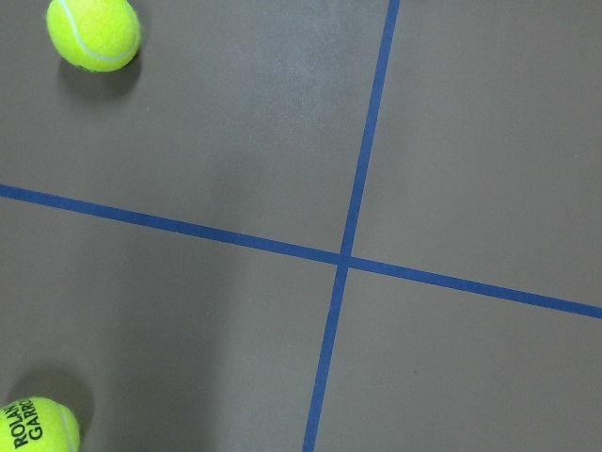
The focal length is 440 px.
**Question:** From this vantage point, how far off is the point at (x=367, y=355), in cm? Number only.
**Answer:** 38.0

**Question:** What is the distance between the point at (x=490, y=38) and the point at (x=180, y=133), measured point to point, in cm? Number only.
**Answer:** 30.4

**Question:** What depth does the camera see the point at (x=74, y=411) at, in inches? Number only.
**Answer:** 14.0

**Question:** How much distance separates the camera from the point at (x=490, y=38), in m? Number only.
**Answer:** 0.414

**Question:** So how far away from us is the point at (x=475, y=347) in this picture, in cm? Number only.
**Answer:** 39.0

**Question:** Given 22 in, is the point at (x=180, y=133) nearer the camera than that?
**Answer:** Yes.

